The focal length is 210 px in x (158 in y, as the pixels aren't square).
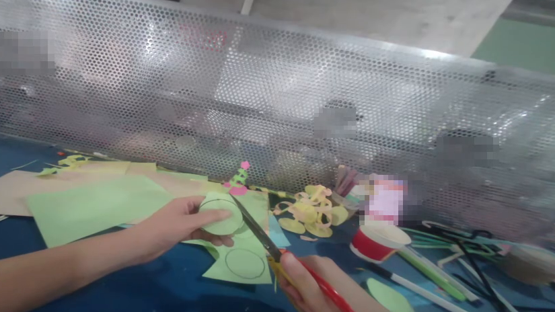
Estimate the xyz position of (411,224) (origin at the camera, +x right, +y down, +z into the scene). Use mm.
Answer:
(305, 213, 630)

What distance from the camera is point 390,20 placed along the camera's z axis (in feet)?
5.921

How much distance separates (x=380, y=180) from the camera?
57.1 cm

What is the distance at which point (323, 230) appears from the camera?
1.518 ft

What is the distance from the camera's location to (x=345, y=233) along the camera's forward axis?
20.54 inches

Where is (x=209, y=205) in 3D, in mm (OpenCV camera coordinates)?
(-86, 83, 262)

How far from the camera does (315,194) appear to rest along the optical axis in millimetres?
440

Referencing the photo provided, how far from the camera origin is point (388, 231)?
44.4cm

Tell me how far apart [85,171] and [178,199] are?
31.6cm

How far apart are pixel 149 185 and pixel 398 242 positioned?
468 mm

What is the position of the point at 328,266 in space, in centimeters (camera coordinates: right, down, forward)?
(4.8, 15.1, 25.4)

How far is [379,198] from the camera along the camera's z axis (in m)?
0.576

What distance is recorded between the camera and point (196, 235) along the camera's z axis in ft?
0.849

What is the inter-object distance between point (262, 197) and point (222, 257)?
0.227 m

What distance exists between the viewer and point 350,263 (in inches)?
16.47
